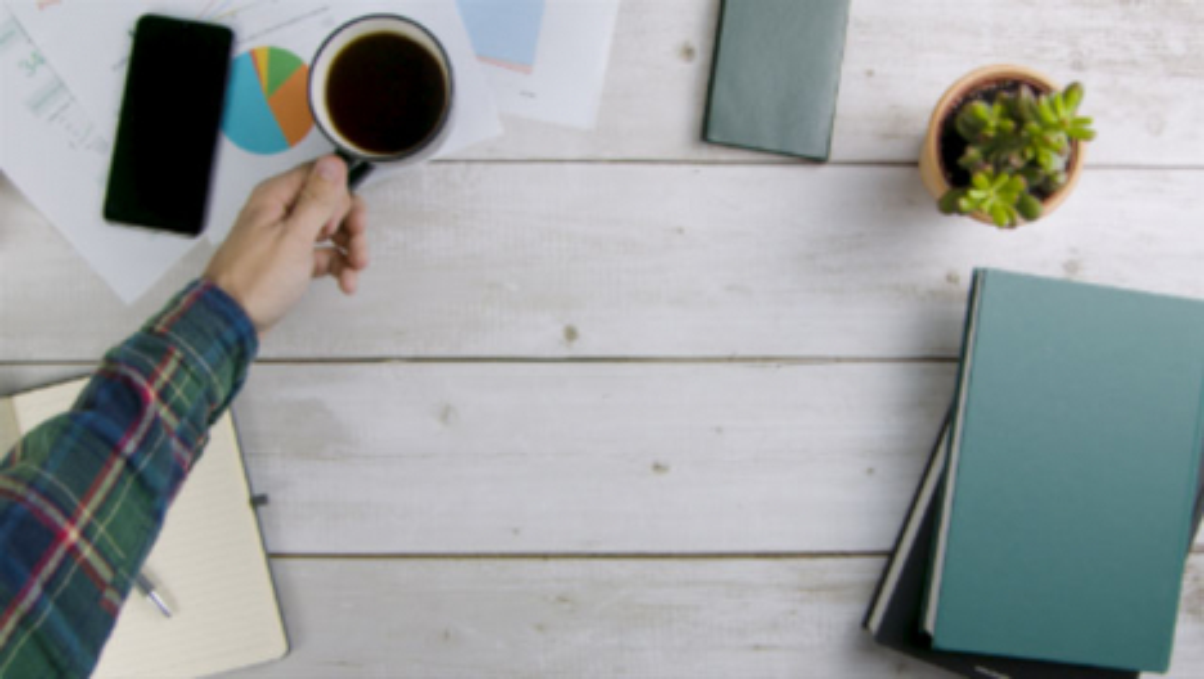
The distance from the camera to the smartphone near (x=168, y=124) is 30 inches.
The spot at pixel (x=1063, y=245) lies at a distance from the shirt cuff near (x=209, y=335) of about 22 inches.
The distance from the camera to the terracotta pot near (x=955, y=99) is 28 inches.
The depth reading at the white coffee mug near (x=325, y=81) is 28 inches.
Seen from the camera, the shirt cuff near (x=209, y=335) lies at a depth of 26 inches.
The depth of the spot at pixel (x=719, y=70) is 30 inches.
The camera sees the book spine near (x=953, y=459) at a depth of 30 inches.
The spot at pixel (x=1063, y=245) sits 31 inches from the camera.
